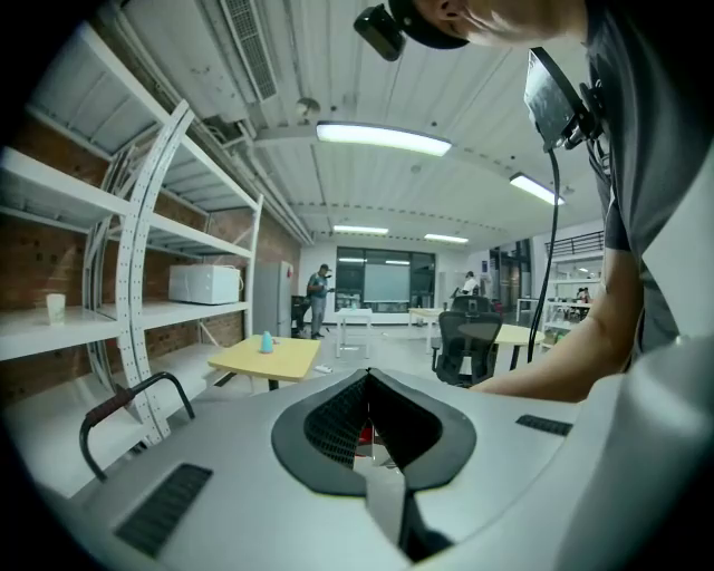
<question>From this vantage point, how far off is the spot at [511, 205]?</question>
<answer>8.2 ft.</answer>
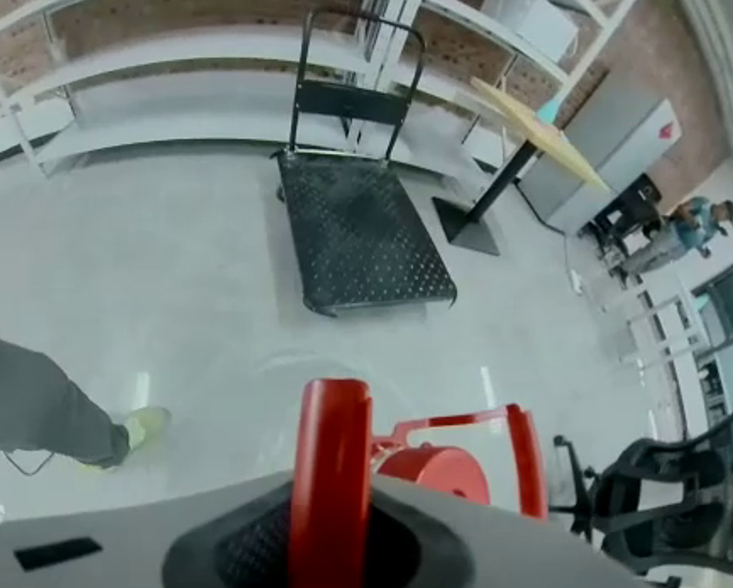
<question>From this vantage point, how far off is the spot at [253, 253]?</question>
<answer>3.4 ft.</answer>
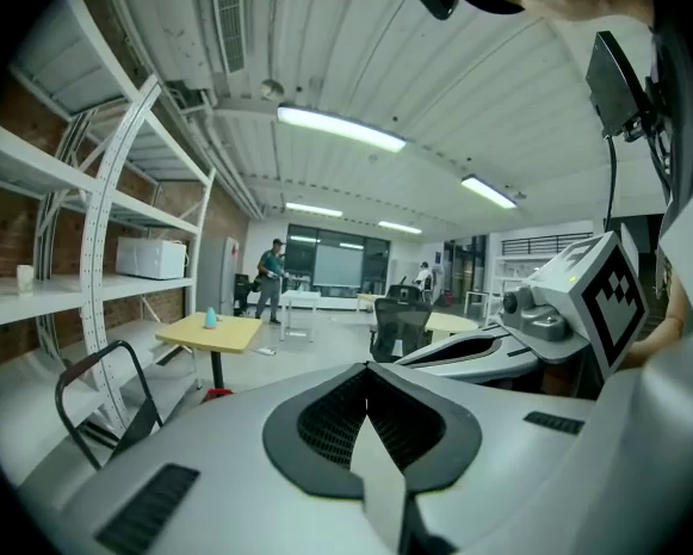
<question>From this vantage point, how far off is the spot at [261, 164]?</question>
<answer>8.9 ft.</answer>
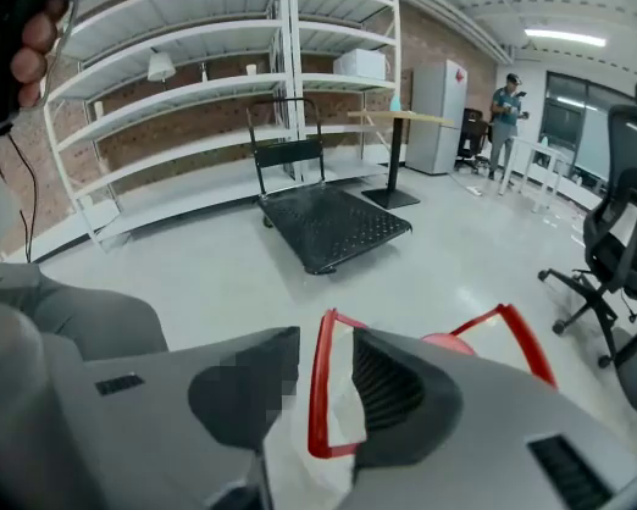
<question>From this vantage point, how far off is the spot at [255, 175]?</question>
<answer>5.7 ft.</answer>
